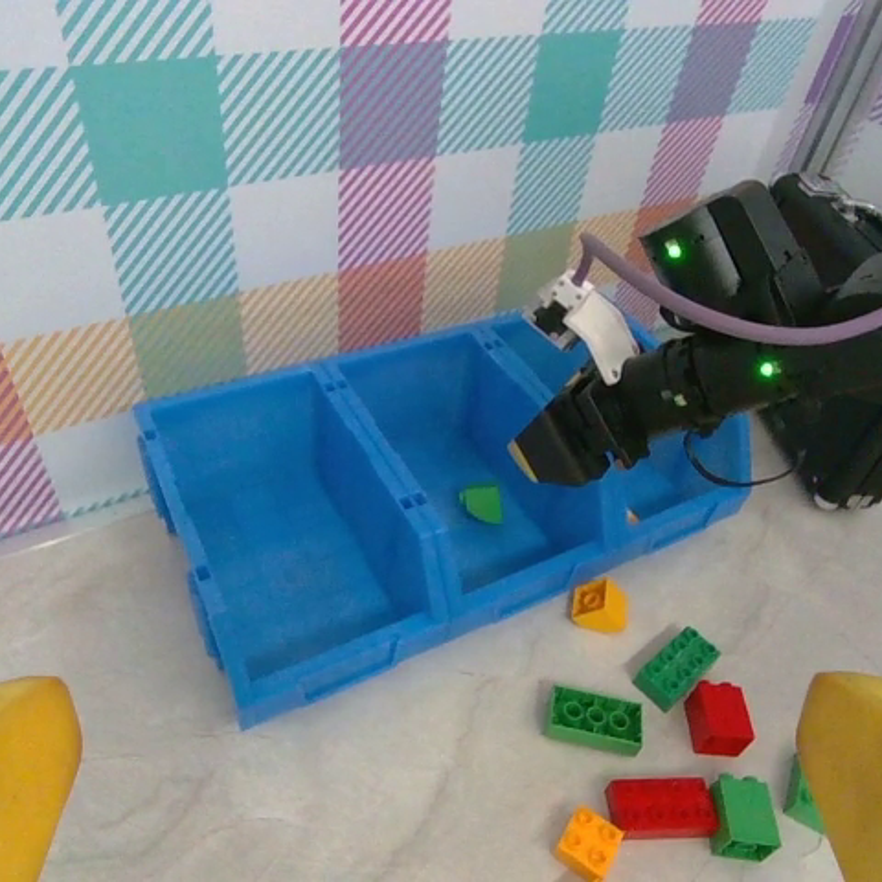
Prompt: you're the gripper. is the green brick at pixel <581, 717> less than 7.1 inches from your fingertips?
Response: No

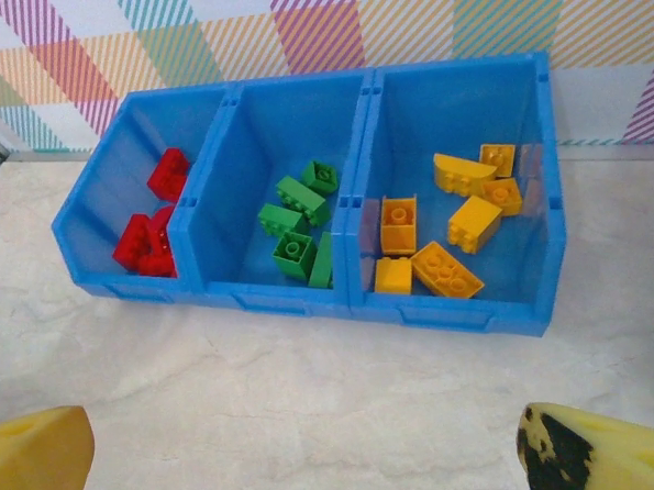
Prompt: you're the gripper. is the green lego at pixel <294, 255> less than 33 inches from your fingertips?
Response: Yes

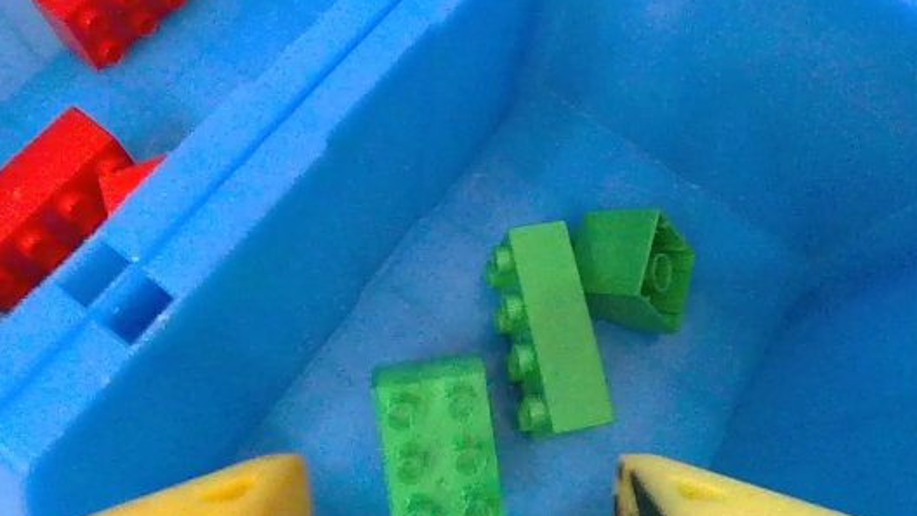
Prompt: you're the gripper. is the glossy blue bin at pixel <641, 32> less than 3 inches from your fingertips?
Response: No

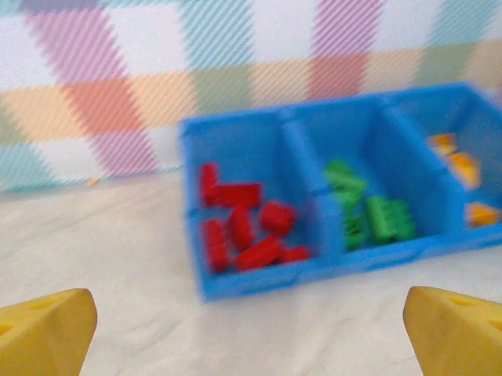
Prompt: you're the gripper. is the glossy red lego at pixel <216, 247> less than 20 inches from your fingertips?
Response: Yes

